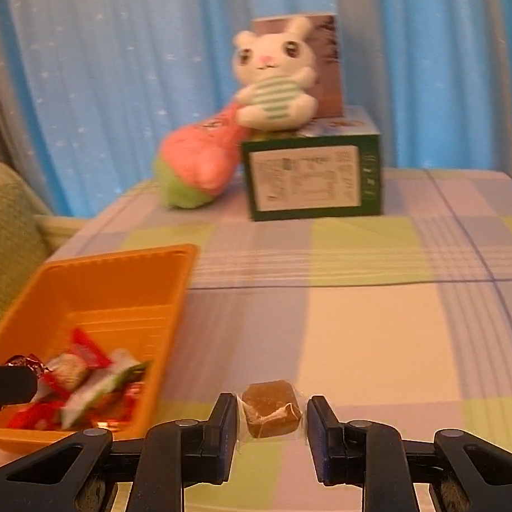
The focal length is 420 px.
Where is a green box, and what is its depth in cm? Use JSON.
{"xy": [321, 169], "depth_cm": 58.0}
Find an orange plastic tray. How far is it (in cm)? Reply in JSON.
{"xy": [125, 298], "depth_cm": 48.9}
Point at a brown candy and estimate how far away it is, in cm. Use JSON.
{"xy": [271, 403], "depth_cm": 14.4}
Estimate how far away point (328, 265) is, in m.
0.515
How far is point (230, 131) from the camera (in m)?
0.683
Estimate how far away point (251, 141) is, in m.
0.573
